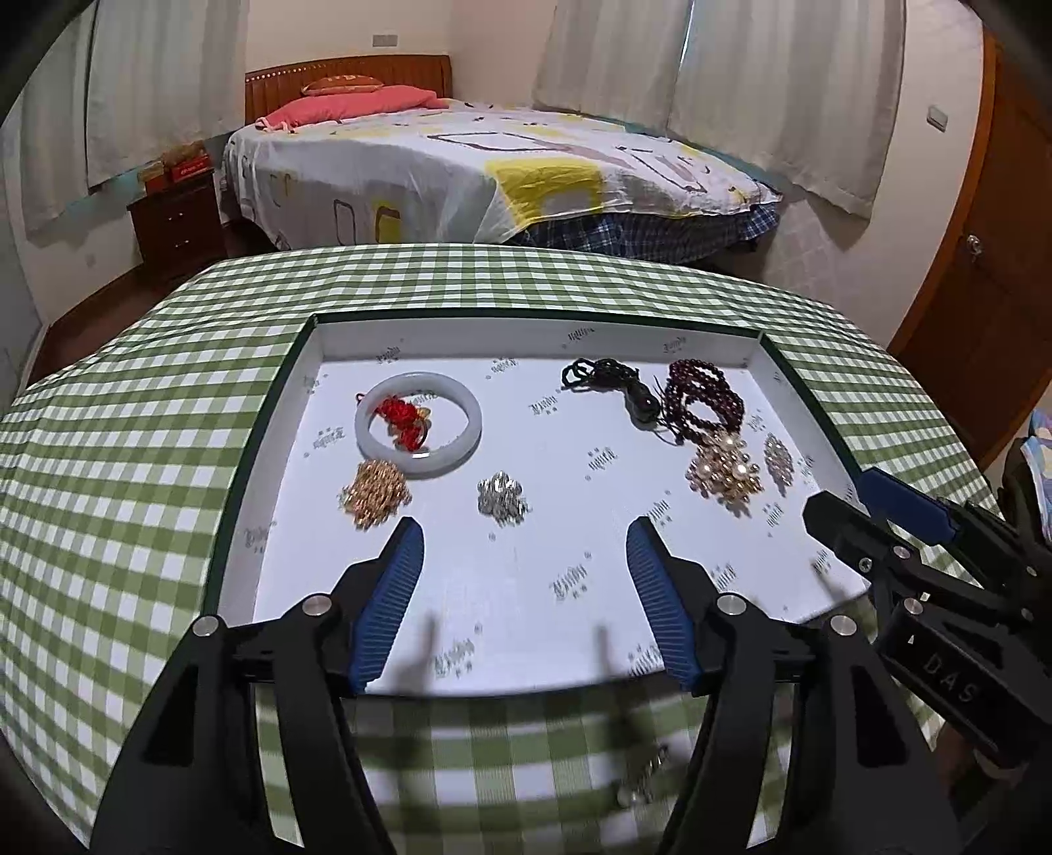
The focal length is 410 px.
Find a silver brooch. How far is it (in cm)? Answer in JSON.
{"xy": [502, 497], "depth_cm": 18.8}
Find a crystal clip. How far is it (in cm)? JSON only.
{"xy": [778, 461], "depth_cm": 22.2}
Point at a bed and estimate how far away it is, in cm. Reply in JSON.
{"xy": [494, 171], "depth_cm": 42.9}
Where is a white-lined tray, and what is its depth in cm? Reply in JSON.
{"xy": [461, 336], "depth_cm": 25.6}
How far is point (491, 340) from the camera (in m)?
0.261
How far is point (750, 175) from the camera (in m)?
1.203
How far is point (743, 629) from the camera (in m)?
0.065
